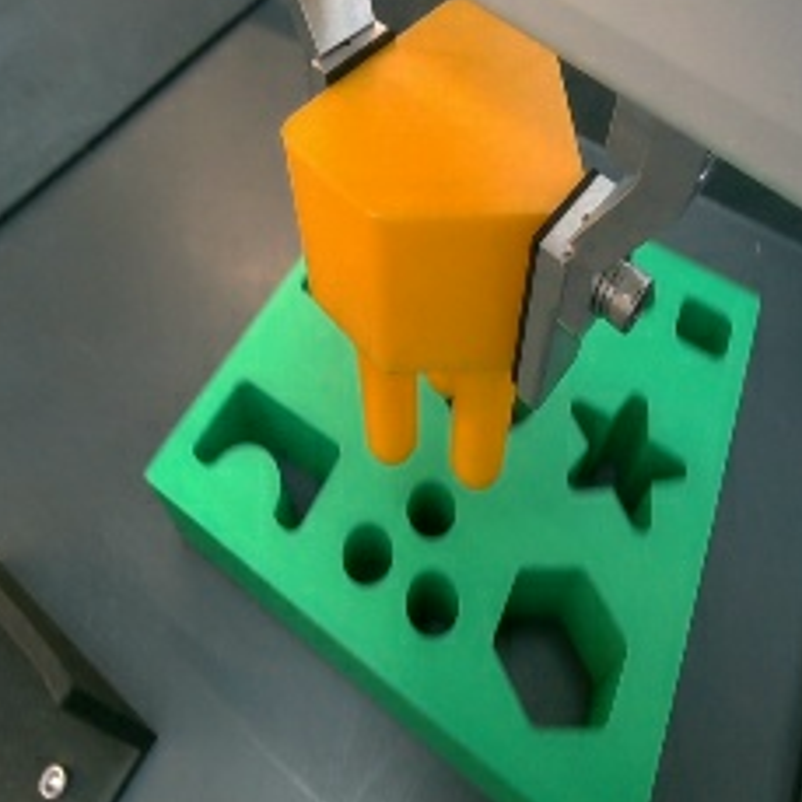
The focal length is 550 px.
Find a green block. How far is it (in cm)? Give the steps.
Position in the image: (593, 534)
Edge pixels: (165, 444), (702, 564)
Size in the image = √((702 - 165)² + (564 - 444)²) = 550 px
Real size ≈ 24.4 cm
Distance = focal length × real size / size in the image = 550 × 24.4 / 550 = 24.4 cm
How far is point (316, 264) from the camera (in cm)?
14.3
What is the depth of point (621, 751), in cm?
20.1
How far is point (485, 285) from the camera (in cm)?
12.4
